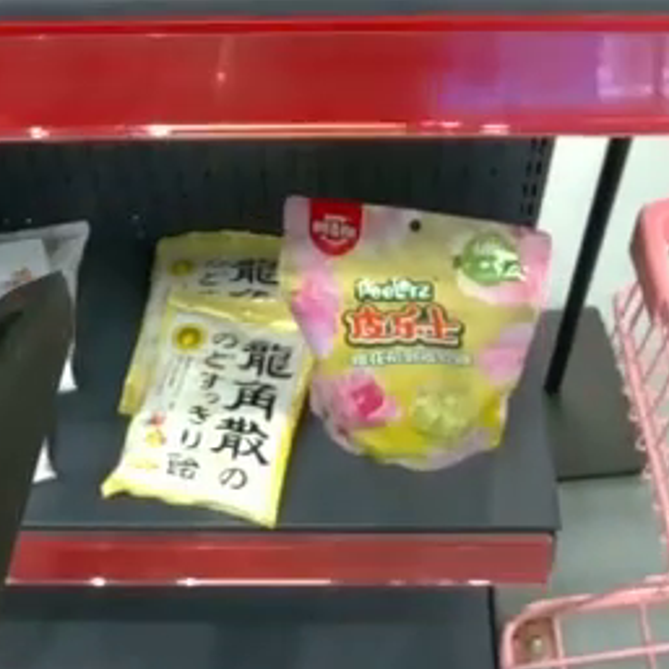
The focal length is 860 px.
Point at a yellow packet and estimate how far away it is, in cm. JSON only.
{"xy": [209, 436], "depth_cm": 64.4}
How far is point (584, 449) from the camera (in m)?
1.198
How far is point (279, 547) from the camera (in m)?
0.630
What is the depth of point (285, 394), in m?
0.667
